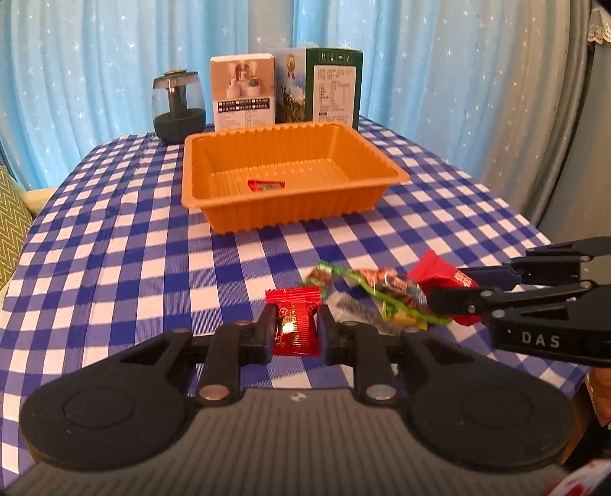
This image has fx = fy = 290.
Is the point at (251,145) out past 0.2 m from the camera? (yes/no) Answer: Yes.
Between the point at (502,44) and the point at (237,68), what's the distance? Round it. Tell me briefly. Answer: It's about 0.98 m.
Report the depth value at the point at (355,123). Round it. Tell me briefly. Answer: Depth: 0.57 m.
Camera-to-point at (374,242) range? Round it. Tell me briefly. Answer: Close to 0.34 m.
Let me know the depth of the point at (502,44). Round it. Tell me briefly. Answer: 0.65 m, roughly.
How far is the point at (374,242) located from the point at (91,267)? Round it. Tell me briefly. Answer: They're about 0.35 m apart.
